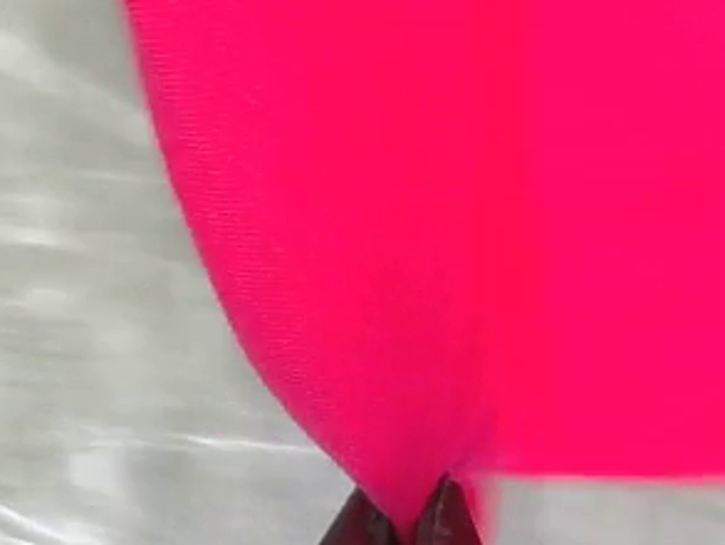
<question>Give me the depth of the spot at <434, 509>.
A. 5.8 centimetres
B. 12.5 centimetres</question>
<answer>B</answer>
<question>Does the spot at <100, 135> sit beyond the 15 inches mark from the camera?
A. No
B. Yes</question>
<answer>A</answer>
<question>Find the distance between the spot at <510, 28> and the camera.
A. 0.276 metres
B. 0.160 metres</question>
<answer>B</answer>
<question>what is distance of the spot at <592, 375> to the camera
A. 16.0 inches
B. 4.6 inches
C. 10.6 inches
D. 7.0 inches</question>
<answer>D</answer>
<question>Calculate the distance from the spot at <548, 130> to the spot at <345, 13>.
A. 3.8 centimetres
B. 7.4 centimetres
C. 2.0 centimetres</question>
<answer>A</answer>
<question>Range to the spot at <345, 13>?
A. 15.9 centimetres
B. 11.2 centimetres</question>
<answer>A</answer>
